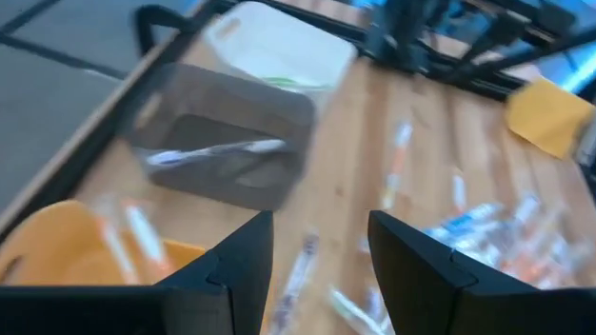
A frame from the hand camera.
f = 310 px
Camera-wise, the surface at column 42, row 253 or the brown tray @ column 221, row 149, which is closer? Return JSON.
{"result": "surface at column 42, row 253"}
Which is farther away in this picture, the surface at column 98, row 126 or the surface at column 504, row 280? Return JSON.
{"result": "surface at column 98, row 126"}
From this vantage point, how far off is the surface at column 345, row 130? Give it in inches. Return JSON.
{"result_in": 19}
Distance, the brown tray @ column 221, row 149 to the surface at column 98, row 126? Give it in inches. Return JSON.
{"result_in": 6}
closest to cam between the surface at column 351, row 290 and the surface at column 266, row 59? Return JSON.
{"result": "surface at column 351, row 290"}
